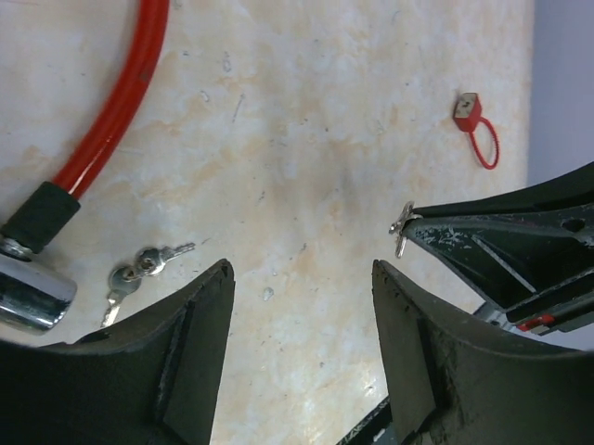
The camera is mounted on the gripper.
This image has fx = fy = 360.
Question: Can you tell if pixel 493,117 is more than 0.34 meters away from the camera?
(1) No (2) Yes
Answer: (2) Yes

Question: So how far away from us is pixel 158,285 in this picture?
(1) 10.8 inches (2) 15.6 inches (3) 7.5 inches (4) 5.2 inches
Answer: (3) 7.5 inches

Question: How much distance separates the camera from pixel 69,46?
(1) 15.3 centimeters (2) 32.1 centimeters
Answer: (1) 15.3 centimeters

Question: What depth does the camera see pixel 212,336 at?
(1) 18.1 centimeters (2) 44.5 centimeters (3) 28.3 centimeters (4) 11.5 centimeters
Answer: (4) 11.5 centimeters

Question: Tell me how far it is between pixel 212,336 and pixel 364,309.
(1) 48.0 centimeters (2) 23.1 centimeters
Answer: (2) 23.1 centimeters

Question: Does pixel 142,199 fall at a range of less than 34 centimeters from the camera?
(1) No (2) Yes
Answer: (2) Yes

